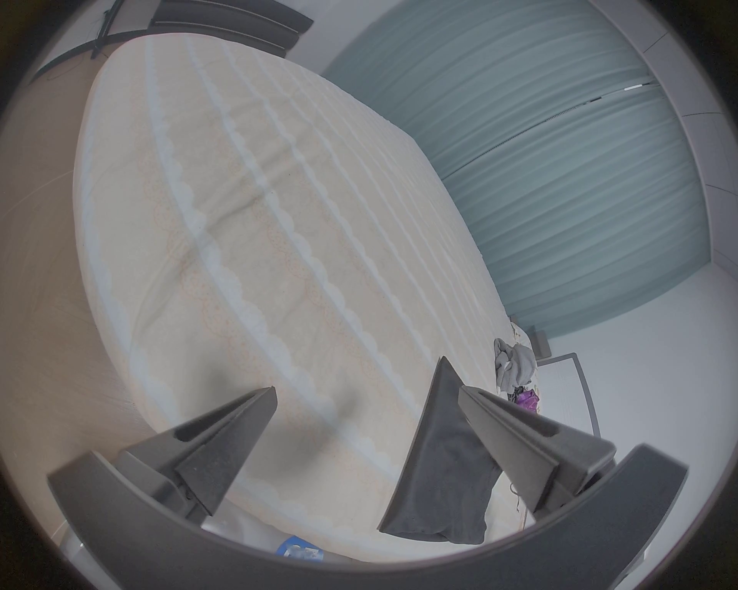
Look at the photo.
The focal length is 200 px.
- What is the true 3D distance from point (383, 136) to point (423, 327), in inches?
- 24.4 inches
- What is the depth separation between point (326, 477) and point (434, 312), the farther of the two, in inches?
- 8.3 inches
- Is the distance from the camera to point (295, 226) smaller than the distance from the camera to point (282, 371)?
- no
